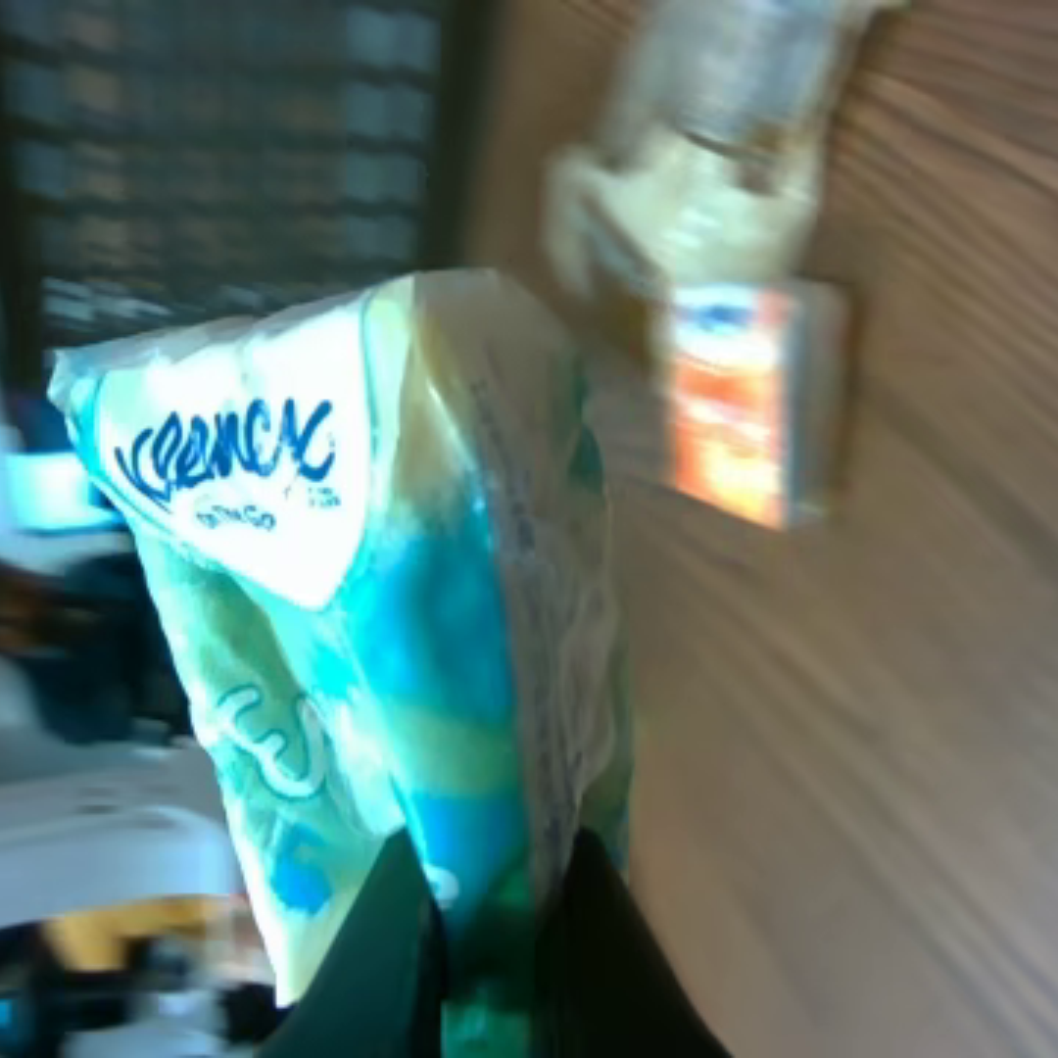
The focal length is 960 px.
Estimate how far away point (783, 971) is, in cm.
35.2
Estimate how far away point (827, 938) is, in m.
0.327
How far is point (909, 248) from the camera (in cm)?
27.0
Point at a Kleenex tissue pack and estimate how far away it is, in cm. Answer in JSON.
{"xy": [342, 456], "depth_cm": 7.0}
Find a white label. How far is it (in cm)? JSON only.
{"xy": [230, 424], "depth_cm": 7.7}
